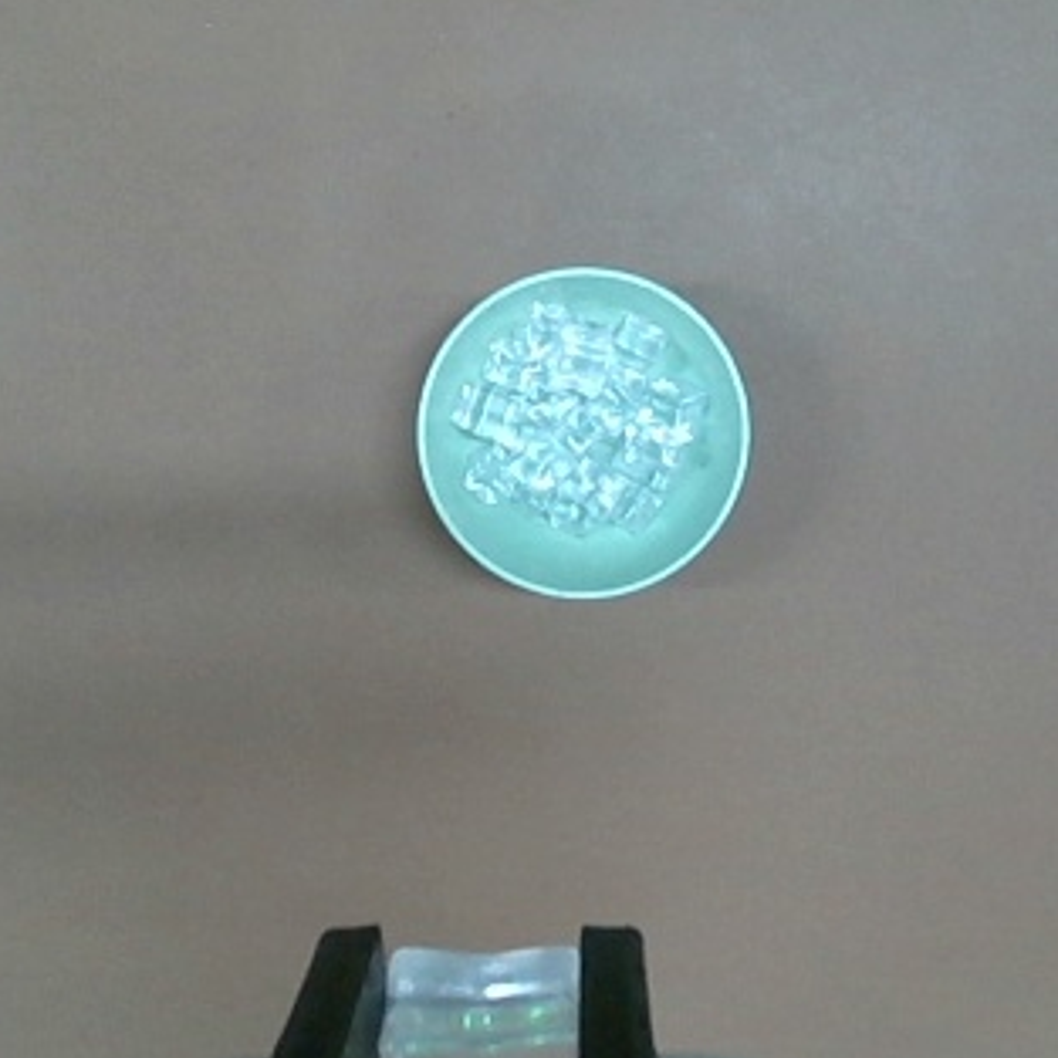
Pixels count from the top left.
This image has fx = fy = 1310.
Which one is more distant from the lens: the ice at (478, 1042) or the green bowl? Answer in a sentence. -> Between the ice at (478, 1042) and the green bowl, the one lying at greater depth is the green bowl.
